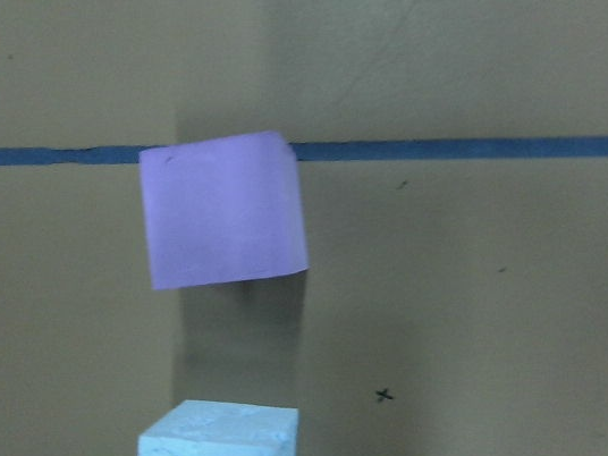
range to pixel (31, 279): 29.1 centimetres
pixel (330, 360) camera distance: 26.9 centimetres
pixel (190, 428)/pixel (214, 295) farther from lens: Pixel (214, 295)
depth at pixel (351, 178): 27.1 centimetres
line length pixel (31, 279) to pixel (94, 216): 5.1 centimetres
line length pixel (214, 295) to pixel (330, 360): 6.9 centimetres
